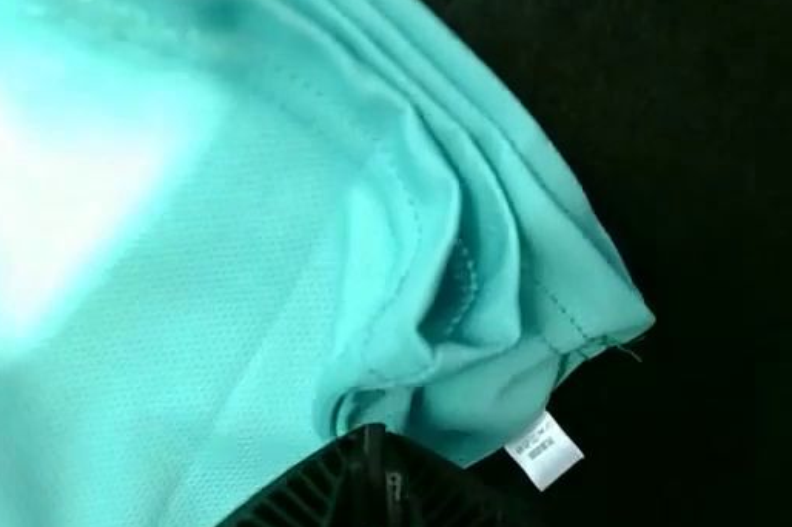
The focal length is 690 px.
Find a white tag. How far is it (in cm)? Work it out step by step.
Pixel: (544, 449)
Endpoints: (523, 469), (566, 433)
Apparent size = sqrt((566 - 523)**2 + (469 - 433)**2) = 56 px
True size ~ 1.5 cm
Distance from the camera = focal length * true size / apparent size = 690 * 1.5 / 56 = 18.5 cm
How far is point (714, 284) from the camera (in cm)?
16.7
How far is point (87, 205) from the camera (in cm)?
15.0
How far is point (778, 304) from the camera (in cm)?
16.8
